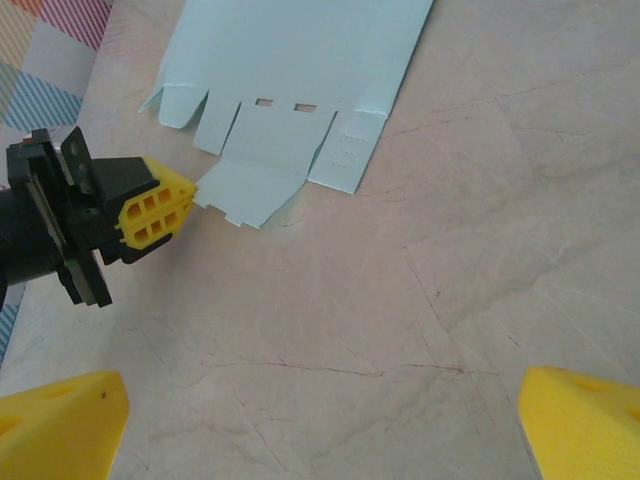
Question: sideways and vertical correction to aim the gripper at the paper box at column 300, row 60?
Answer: Left: 1.3 cm and up: 6.5 cm.

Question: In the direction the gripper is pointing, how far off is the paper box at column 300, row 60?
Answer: 22.7 cm.

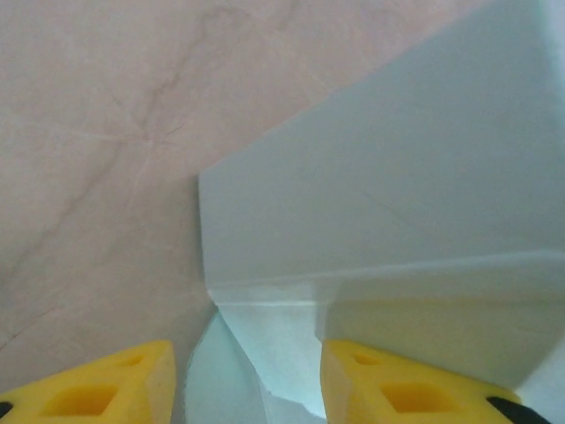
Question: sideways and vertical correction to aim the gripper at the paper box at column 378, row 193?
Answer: Right: 2.4 cm and up: 4.4 cm.

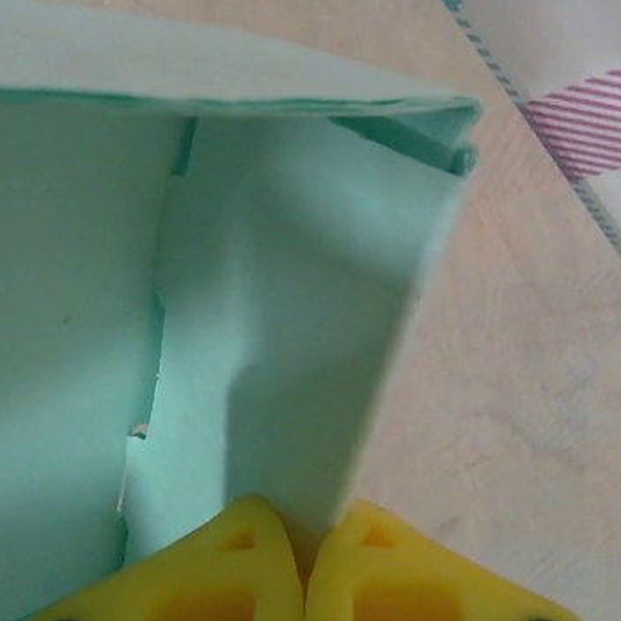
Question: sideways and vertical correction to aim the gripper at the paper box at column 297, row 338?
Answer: Left: 0.0 cm and up: 2.5 cm.

